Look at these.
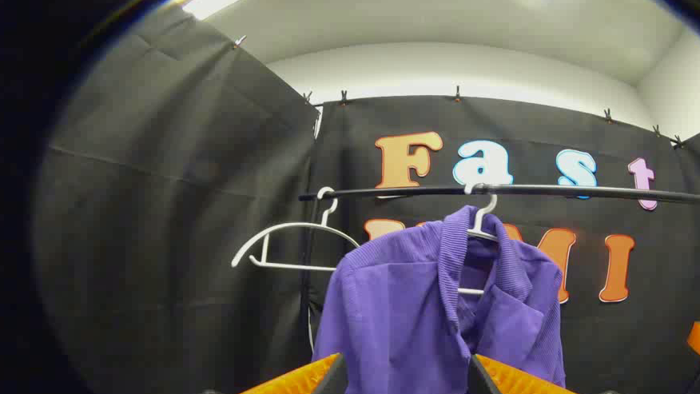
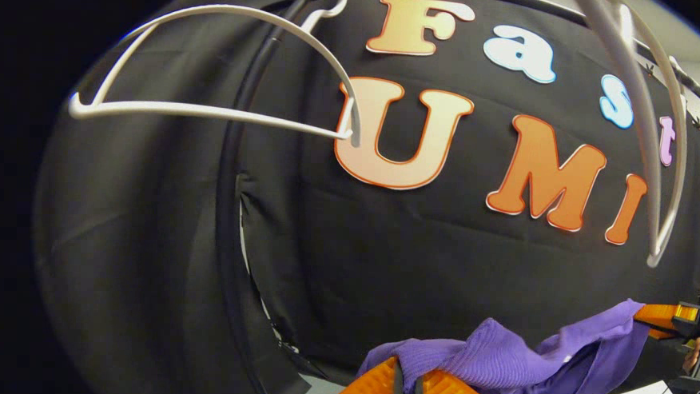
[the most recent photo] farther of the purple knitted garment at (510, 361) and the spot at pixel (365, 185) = spot at pixel (365, 185)
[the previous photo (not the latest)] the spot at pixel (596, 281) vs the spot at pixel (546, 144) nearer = spot at pixel (596, 281)
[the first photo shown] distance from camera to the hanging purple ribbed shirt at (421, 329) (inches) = 11
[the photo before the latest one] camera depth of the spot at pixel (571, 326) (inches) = 20
